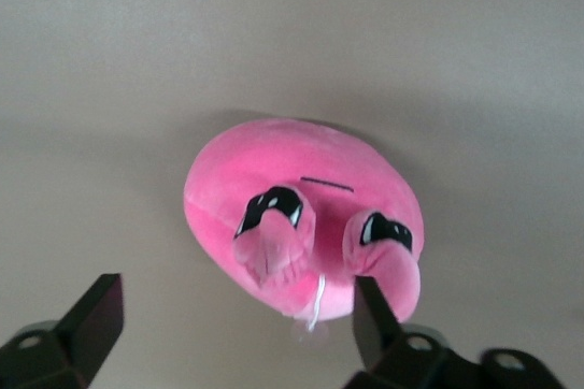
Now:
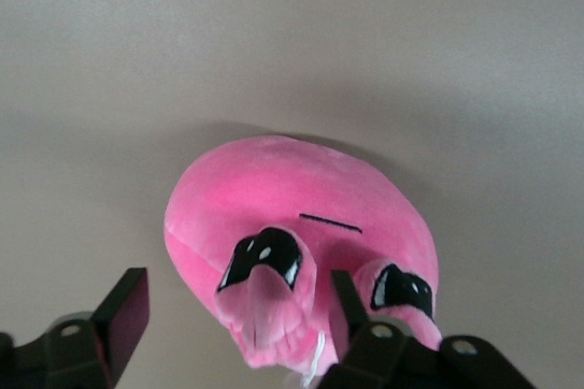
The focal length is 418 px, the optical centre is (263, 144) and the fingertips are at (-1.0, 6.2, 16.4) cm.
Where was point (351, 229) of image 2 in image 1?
[344, 188]
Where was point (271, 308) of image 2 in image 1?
[279, 241]
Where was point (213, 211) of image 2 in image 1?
[227, 179]
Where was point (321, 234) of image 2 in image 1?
[319, 193]
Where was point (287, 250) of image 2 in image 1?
[291, 200]
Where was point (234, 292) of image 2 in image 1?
[249, 236]
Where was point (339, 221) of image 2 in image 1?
[334, 182]
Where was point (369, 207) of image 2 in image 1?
[360, 172]
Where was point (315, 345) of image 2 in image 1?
[317, 288]
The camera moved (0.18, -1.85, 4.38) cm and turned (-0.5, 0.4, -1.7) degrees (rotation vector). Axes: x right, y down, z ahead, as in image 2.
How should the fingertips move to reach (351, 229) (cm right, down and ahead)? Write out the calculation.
In image 1: (344, 188)
Lens distortion: small
Without the rotation = (344, 188) rotated by (0.5, -0.4, 1.7) degrees = (340, 187)
Shift in y = 187 - 229 = -42 px
Pixels from centre = 187 - 144 = 43 px
Depth = (focal length · move down - pixels from centre · move ahead) / shift = (418 · (-1.85) - 43 · 4.38) / (-42) = (-773.3 - 188.34) / (-42) = -961.64 / (-42) = 22.9 cm
Right of the camera = (x - centre x) · depth / focal length = (351 - 263) · 22.9 / 418 = 4.8 cm
Down from the camera = (y - centre y) · depth / focal length = (229 - 144) · 22.9 / 418 = 4.7 cm
Offset = (right, down, depth) - fingertips = (4.8, 4.7, 22.9) - (-1.0, 6.2, 16.4) = (5.8, -1.5, 6.5) cm
Is that point where the fingertips would close? no
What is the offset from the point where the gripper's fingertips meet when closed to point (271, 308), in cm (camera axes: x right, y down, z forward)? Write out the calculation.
In image 1: (279, 241)
Lens distortion: small
Without the rotation = (279, 241) rotated by (0.5, -0.4, 1.7) degrees = (273, 238)
Shift in y = 238 - 308 = -70 px
Pixels from centre = 238 - 144 = 94 px
Depth = (focal length · move down - pixels from centre · move ahead) / shift = (418 · (-1.85) - 94 · 4.38) / (-70) = (-773.3 - 411.72) / (-70) = -1185.02 / (-70) = 16.9 cm
Right of the camera = (x - centre x) · depth / focal length = (271 - 263) · 16.9 / 418 = 0.3 cm
Down from the camera = (y - centre y) · depth / focal length = (308 - 144) · 16.9 / 418 = 6.6 cm
Offset = (right, down, depth) - fingertips = (0.3, 6.6, 16.9) - (-1.0, 6.2, 16.4) = (1.3, 0.4, 0.5) cm
Is that point where the fingertips would close? yes
